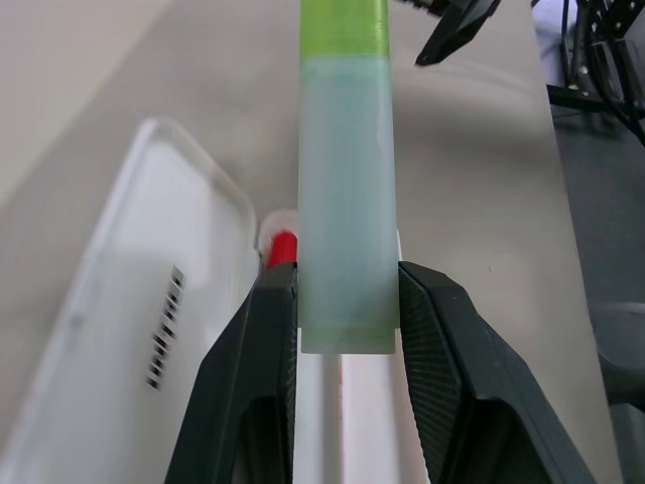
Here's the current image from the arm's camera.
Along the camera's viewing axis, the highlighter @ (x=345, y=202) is 9.4 cm out.
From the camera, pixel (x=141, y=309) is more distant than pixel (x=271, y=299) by 8.2 cm.
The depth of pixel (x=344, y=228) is 9.3 cm.
